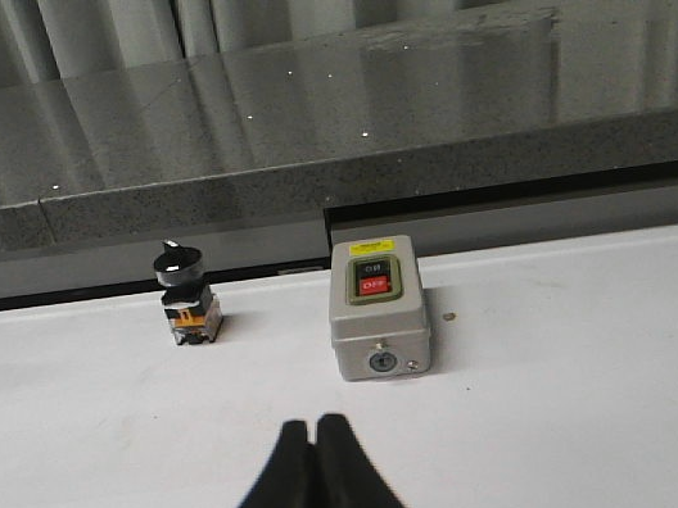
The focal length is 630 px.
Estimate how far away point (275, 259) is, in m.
0.536
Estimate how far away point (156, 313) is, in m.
0.514
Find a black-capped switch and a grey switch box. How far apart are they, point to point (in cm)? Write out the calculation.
Black-capped switch: pixel (184, 295), depth ≈ 44.2 cm
Grey switch box: pixel (379, 309), depth ≈ 37.0 cm
Gap across the image ≈ 12.9 cm
Depth gap = 44.2 - 37.0 = 7.2 cm
Straight-line distance = √(gap across the image² + depth gap²) = √(12.9² + 7.2²) = 14.8 cm
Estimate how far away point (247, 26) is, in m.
1.015
